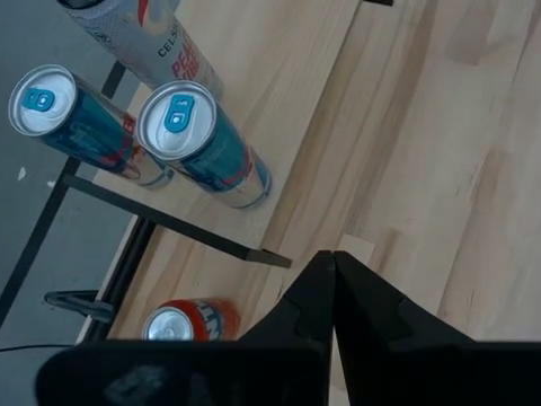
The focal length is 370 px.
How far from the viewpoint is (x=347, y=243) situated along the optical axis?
45.3 centimetres

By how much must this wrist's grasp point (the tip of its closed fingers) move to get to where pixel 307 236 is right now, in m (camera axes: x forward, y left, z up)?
(0.361, -0.028, -0.023)

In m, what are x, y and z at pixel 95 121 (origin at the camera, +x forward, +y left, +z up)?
(0.266, 0.122, 0.057)

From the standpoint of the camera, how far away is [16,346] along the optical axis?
1.529 m

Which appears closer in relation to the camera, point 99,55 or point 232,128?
point 232,128

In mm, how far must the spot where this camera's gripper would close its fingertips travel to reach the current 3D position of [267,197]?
232

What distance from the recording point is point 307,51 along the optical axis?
362mm

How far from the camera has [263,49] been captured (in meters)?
0.376

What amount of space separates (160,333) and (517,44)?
0.553 meters

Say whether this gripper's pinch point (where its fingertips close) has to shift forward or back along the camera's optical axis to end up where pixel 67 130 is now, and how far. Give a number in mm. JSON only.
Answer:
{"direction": "forward", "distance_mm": 147}

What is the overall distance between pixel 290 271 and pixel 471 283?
8.57 inches

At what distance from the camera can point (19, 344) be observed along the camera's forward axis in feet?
5.012

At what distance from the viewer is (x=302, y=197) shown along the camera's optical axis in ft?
1.582

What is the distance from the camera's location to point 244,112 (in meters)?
0.365

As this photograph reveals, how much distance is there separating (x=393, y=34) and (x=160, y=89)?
399 millimetres

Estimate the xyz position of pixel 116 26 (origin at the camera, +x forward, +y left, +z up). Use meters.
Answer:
(0.249, 0.100, 0.116)

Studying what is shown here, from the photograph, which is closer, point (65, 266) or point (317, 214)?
point (317, 214)

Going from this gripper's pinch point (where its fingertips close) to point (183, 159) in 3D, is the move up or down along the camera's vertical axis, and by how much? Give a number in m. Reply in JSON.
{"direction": "up", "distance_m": 0.045}

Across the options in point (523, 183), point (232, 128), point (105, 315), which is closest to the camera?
point (232, 128)

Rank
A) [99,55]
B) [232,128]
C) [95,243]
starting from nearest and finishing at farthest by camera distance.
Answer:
[232,128]
[95,243]
[99,55]

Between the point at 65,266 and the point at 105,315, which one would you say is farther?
the point at 65,266

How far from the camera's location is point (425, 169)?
1.467 feet

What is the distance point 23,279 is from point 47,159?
1.718 ft

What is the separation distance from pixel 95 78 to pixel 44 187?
21.38 inches

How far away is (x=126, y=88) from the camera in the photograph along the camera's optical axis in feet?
5.528

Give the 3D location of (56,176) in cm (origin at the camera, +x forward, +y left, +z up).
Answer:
(167.3, 92.8, 11.6)

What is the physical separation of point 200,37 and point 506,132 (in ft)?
1.252
